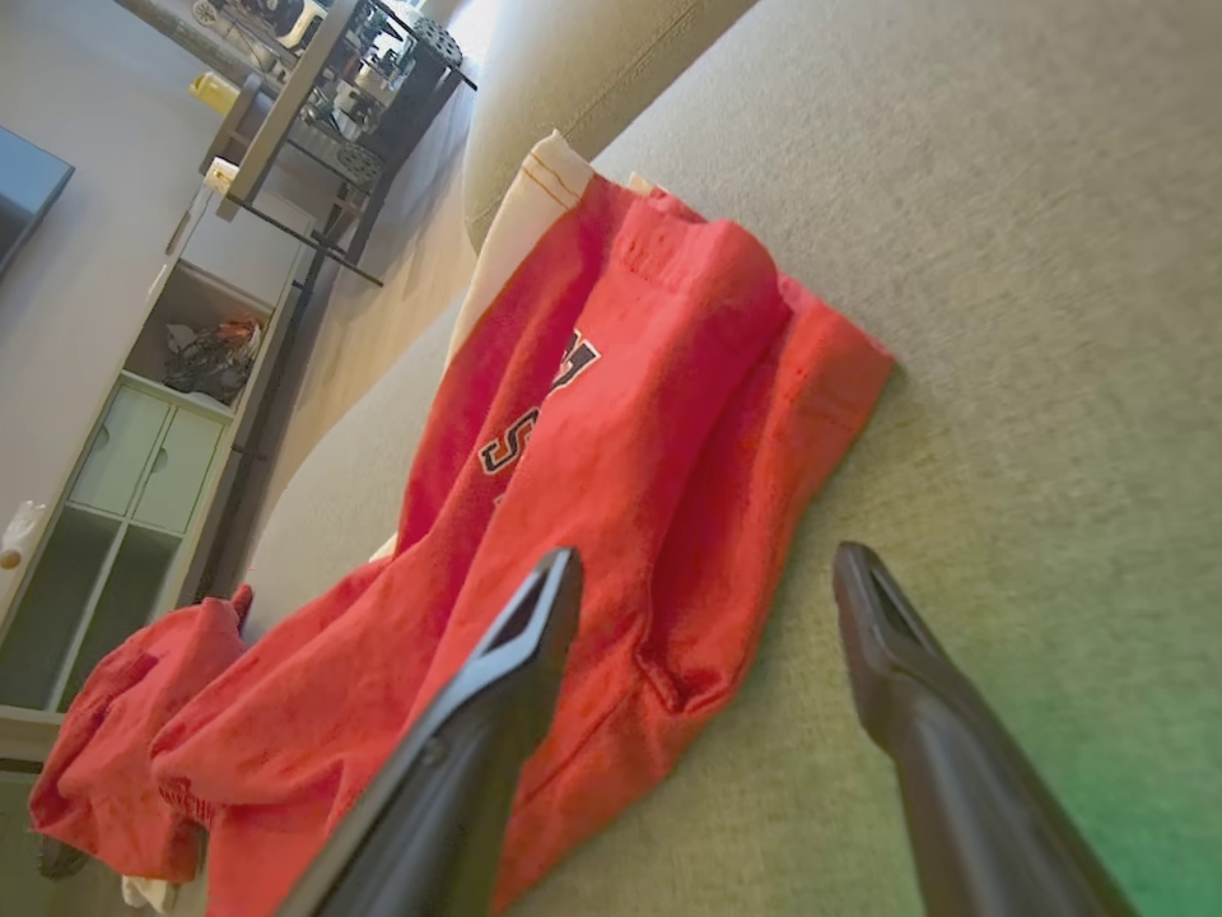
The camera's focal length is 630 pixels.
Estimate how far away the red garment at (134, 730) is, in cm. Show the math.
Real span: about 13.6 cm
Edges: (106, 862), (158, 622)
Span in pixels = sqrt((158 - 106)^2 + (862 - 622)^2) = 246 px
Depth = focal length * real span / span in pixels = 630 * 13.6 / 246 = 34.8 cm
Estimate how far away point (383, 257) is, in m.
2.161
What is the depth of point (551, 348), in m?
0.193
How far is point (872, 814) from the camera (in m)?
0.109
